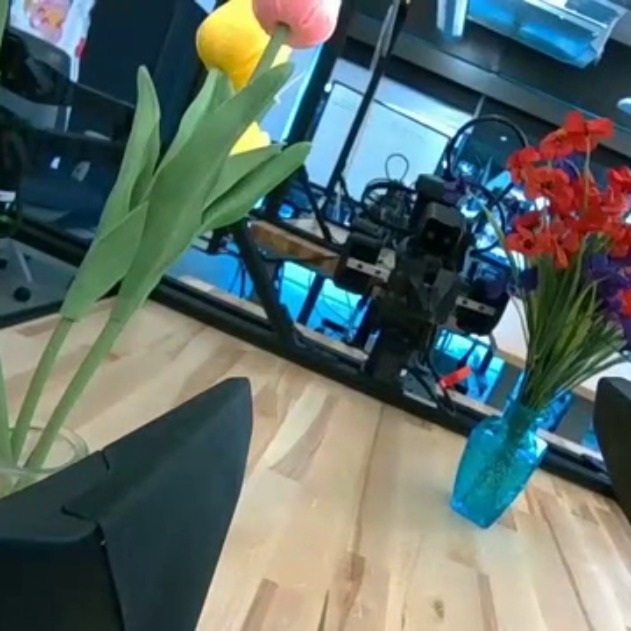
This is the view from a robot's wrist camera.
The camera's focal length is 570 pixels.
Projected onto the approach axis, the distance from the fingertips to the green stem at (x=46, y=365) comes to 10 cm.
From the hand's current position, the green stem at (x=46, y=365) is to the left.
